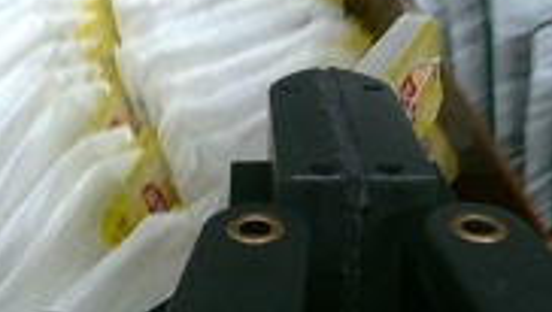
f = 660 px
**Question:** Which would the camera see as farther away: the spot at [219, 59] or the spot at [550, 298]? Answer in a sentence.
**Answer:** Of the spot at [219, 59] and the spot at [550, 298], the camera is farther from the spot at [219, 59].

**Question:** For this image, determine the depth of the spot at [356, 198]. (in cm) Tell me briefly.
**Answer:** The camera is separated from the spot at [356, 198] by 8.8cm.

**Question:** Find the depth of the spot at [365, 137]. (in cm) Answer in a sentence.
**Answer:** Relative to the camera, the spot at [365, 137] sits at a depth of 9.9cm.

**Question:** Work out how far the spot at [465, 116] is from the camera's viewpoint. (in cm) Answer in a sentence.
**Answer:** From the viewpoint of this photo, the spot at [465, 116] is 15.0cm away.

